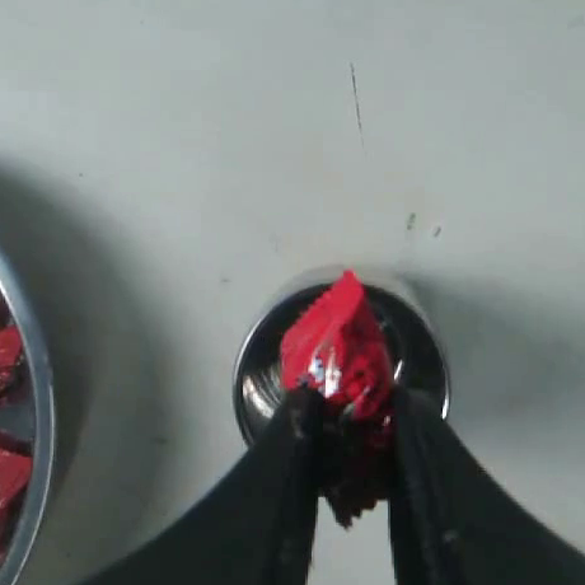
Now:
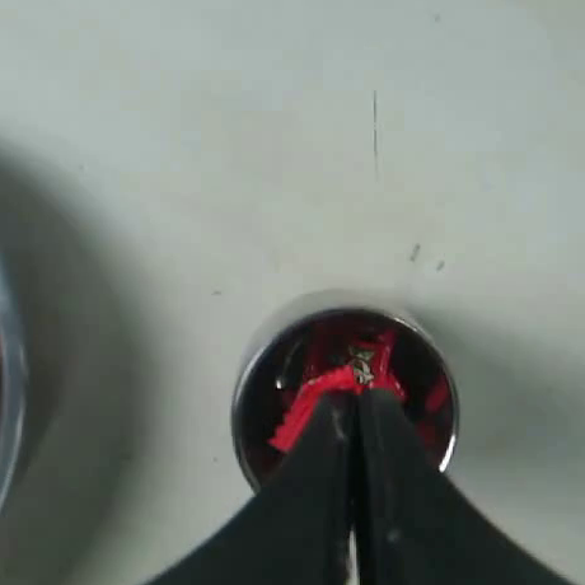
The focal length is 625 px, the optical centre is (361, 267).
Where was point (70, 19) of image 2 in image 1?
[53, 36]
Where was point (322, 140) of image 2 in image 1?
[305, 121]
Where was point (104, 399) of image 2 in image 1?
[132, 391]
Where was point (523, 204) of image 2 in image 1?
[510, 159]
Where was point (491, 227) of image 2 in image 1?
[481, 185]
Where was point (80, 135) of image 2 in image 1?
[77, 146]
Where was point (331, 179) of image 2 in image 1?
[318, 158]
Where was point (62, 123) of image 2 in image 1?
[59, 137]
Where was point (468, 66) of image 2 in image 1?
[441, 28]
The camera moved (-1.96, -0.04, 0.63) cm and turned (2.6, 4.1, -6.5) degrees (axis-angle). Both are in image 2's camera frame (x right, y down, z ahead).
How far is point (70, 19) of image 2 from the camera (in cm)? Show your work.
Same point in image 1: (53, 36)
Lens distortion: small
With the camera's turn undone = (53, 36) rotated by (-2.6, -4.1, 6.5) degrees = (29, 23)
Disparity in x = 29 - 70 = -41 px
Pixels from centre = 29 - 361 = -332 px
Depth = (focal length * move right - pixels from centre * move ahead) / disparity = (625 * (-1.96) - (-332) * 0.63) / (-41) = (-1225 - (-209.16)) / (-41) = -1015.84 / (-41) = 24.8 cm
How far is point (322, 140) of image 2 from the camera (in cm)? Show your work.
Same point in image 1: (305, 121)
Lens distortion: small
With the camera's turn undone = (305, 121) rotated by (-2.6, -4.1, 6.5) degrees = (276, 142)
Disparity in x = 276 - 322 = -46 px
Pixels from centre = 276 - 361 = -85 px
Depth = (focal length * move right - pixels from centre * move ahead) / disparity = (625 * (-1.96) - (-85) * 0.63) / (-46) = (-1225 - (-53.55)) / (-46) = -1171.45 / (-46) = 25.5 cm
